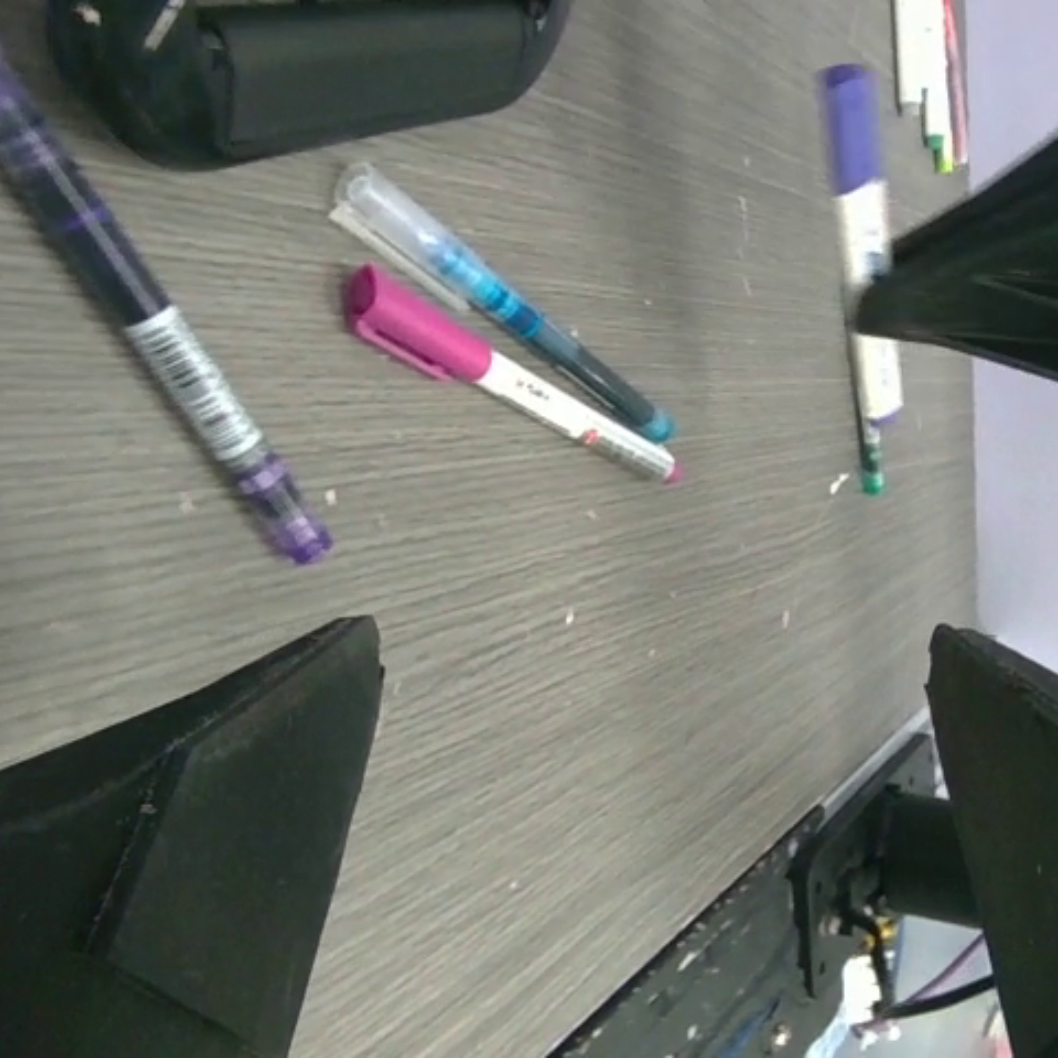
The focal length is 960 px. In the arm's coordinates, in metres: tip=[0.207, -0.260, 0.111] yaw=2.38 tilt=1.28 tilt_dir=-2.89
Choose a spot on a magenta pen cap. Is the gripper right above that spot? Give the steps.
Magenta pen cap: pixel (397, 320)
Spot straight below the gripper: (252, 637)
Error right in the picture ≈ 0.025 m
Error up in the picture ≈ 0.072 m
Picture right, in the arm's axes = (cos(yaw), sin(yaw)) = (cos(2.38), sin(2.38)) = (-0.724, 0.690)
Picture up, in the arm's axes = (-sin(yaw), cos(yaw)) = (-0.690, -0.724)
Move = error right × picture right + error up × picture up = 0.025 × (-0.724, 0.690) + 0.072 × (-0.690, -0.724) = (-0.068, -0.035) m
New position = tip + move = (0.207, -0.260) + (-0.068, -0.035) = (0.139, -0.295) m
Length of the move = √((-0.068)² + (-0.035)²) = 0.076 m
Lined up (within 0.02 m)? 0.076 ≥ 0.02, so no
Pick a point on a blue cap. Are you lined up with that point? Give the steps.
Blue cap: pixel (845, 82)
Spot straight below the gripper: (252, 637)
Error right in the picture ≈ 0.087 m
Error up in the picture ≈ 0.135 m
Picture right, in the arm's axes = (cos(yaw), sin(yaw)) = (cos(2.38), sin(2.38)) = (-0.724, 0.690)
Picture up, in the arm's axes = (-sin(yaw), cos(yaw)) = (-0.690, -0.724)
Move = error right × picture right + error up × picture up = 0.087 × (-0.724, 0.690) + 0.135 × (-0.690, -0.724) = (-0.156, -0.038) m
New position = tip + move = (0.207, -0.260) + (-0.156, -0.038) = (0.051, -0.298) m
Length of the move = √((-0.156)² + (-0.038)²) = 0.161 m
Lined up (within 0.02 m)? 0.161 ≥ 0.02, so no
